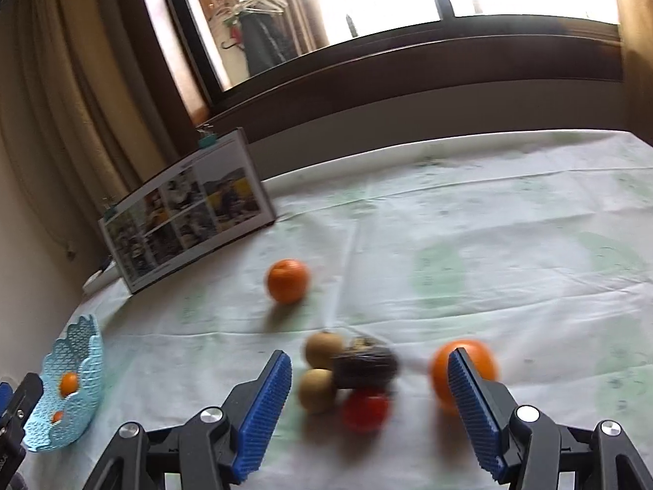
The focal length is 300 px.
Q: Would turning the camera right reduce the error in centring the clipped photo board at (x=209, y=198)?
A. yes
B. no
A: B
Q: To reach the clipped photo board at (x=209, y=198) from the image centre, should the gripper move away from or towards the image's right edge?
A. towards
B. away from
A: B
